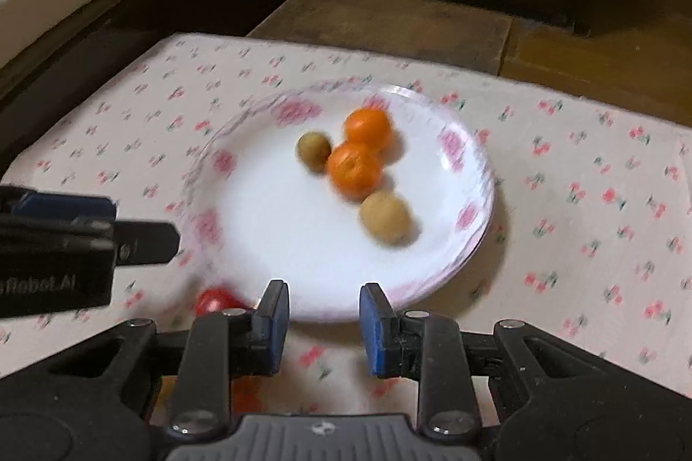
Prompt: Is it true that the red cherry tomato located at (215,298) is anywhere but the left half of the image?
Response: no

Prompt: If this photo were printed across a two-page spread, which page would the red cherry tomato located at (215,298) be on, right or left?
Response: left

